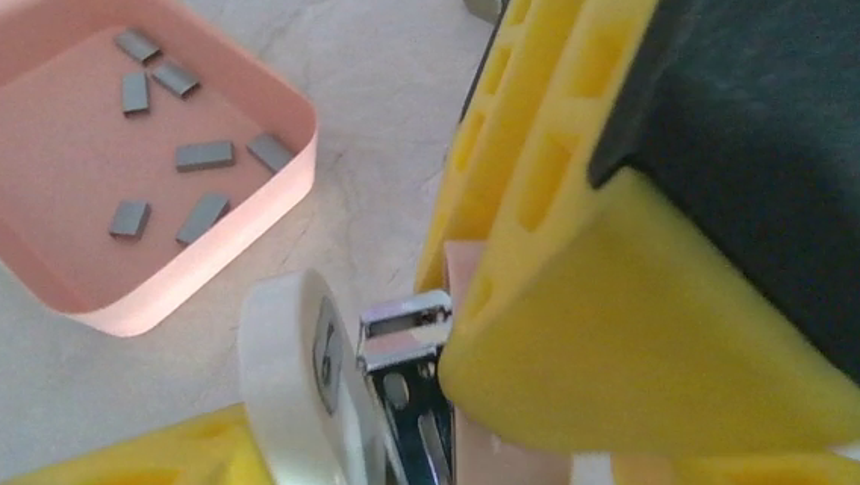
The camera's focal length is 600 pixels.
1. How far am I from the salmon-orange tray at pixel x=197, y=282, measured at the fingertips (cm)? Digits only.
19.2
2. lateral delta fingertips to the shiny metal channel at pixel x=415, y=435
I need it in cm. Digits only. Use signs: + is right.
-0.4
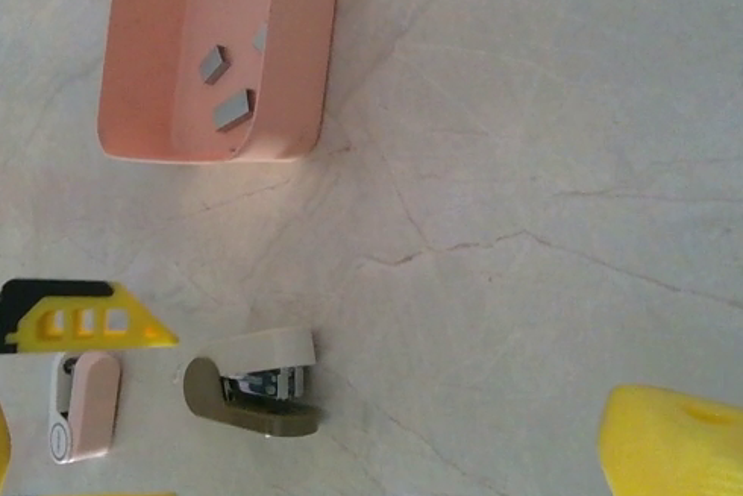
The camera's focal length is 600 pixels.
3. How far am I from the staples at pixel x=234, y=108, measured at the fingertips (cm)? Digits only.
21.6
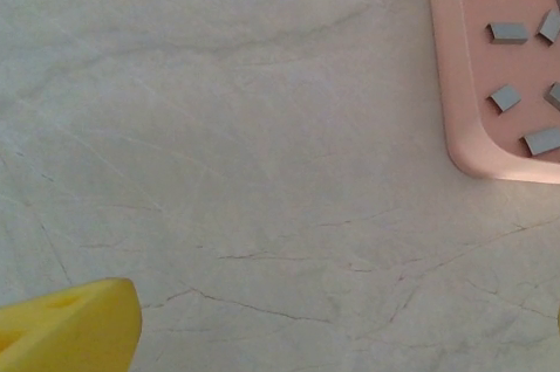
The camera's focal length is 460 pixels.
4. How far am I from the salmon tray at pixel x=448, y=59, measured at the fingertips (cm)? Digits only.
18.2
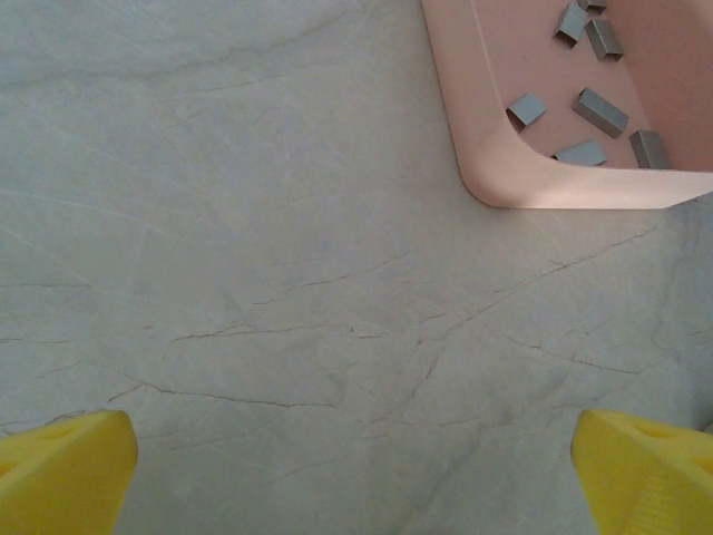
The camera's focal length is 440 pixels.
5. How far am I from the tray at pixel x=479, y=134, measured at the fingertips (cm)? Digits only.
12.0
